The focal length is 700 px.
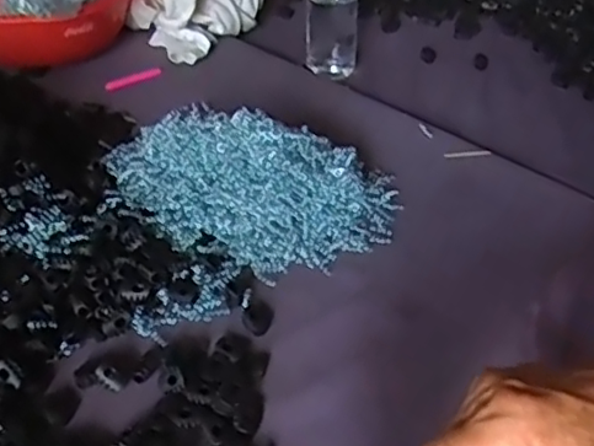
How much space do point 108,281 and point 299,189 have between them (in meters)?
0.170

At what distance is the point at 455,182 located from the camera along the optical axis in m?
0.657

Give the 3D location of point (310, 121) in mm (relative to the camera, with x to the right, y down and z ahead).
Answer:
(15, -112, 766)

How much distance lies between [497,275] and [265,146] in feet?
0.723

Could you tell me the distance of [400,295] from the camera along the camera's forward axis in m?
0.541

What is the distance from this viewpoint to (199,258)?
0.544 m

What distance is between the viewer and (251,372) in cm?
48.8

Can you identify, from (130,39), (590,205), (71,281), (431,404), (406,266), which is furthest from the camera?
(130,39)

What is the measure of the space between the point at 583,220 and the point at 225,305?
34.3 cm

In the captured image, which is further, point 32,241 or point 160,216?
point 160,216

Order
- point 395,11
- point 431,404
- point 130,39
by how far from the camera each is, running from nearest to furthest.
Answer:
point 431,404 → point 130,39 → point 395,11

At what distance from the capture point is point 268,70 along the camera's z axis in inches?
31.95

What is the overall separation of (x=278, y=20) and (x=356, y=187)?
1.474 feet

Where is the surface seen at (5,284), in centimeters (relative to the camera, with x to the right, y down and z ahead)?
(-20.6, 4.3, 50.4)

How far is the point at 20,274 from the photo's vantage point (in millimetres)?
514

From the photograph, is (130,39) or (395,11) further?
(395,11)

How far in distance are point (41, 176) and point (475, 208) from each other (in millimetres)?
369

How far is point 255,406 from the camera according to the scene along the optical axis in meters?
0.467

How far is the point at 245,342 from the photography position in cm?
50.9

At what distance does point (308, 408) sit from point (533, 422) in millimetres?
202

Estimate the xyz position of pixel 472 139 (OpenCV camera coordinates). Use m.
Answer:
(0.182, -0.086, 0.716)

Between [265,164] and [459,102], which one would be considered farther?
[459,102]

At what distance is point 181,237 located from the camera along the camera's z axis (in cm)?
55.8
